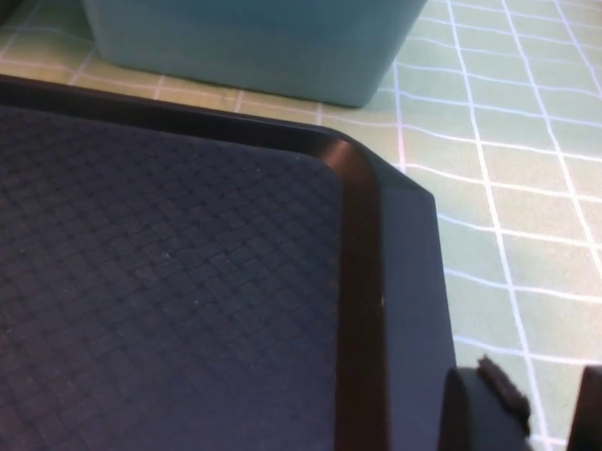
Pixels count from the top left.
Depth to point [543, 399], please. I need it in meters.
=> About 0.24 m.
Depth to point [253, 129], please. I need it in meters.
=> About 0.31 m.
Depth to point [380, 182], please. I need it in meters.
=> About 0.28 m.
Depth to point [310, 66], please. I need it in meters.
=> About 0.34 m.
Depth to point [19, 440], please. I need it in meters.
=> About 0.19 m.
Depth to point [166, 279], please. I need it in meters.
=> About 0.25 m.
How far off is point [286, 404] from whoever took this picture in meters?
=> About 0.21 m.
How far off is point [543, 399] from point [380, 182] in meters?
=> About 0.10 m.
